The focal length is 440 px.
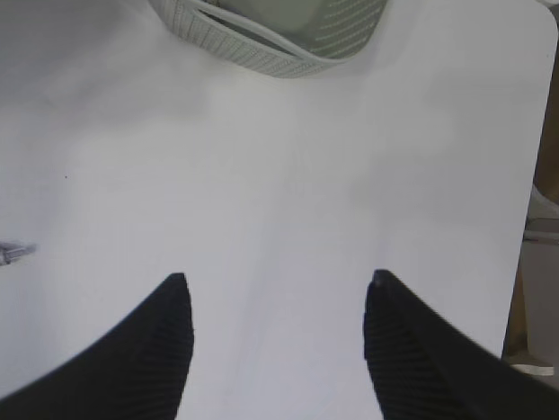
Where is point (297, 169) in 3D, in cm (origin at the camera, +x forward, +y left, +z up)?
(35.8, -1.5, 3.3)

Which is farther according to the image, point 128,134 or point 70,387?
point 128,134

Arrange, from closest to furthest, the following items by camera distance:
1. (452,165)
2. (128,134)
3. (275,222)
(128,134) < (275,222) < (452,165)

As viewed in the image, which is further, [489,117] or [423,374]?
[489,117]

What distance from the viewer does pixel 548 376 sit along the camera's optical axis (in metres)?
1.474

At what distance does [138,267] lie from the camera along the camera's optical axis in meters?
0.318

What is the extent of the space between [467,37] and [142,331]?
43.3cm

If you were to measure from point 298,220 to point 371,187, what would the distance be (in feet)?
0.243

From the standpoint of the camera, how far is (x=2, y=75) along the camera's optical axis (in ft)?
0.937

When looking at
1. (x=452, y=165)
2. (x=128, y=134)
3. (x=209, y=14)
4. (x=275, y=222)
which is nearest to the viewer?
(x=209, y=14)

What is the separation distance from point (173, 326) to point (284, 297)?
0.261 metres

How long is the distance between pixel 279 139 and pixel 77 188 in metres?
0.152

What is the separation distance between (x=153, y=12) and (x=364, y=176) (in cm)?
21.1

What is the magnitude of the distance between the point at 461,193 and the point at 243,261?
0.221m

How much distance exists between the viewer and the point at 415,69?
1.303 ft

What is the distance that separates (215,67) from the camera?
0.333 m

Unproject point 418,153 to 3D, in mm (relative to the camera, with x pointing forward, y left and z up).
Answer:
(400, -126, 52)

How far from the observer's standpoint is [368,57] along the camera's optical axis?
38.0 cm

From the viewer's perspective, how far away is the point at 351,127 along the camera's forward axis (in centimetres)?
37.4

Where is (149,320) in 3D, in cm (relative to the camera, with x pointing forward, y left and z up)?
(9.2, 2.7, -2.3)

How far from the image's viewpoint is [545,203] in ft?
5.211

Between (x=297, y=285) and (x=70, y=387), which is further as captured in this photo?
(x=297, y=285)

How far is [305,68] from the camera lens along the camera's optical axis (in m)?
0.289
